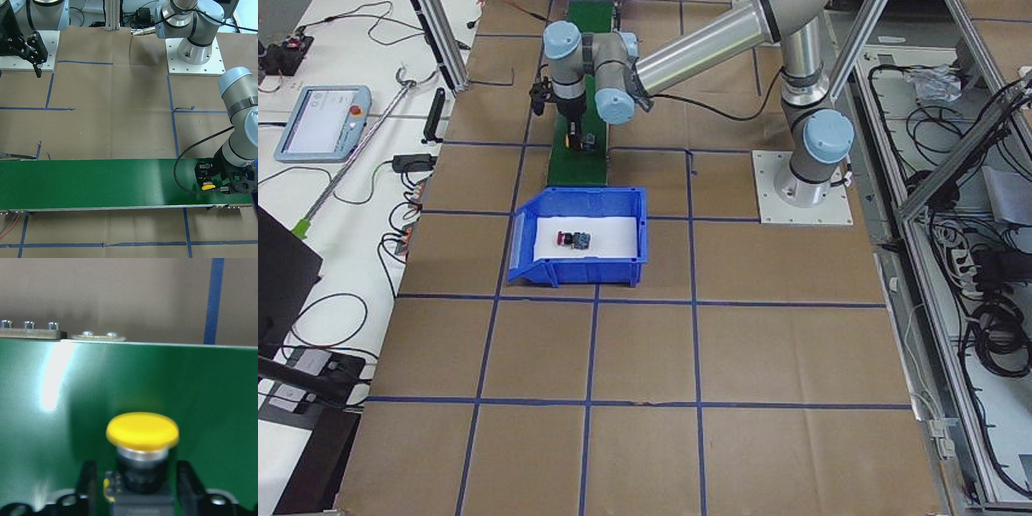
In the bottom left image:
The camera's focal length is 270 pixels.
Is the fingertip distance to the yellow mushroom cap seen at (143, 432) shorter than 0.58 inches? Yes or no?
no
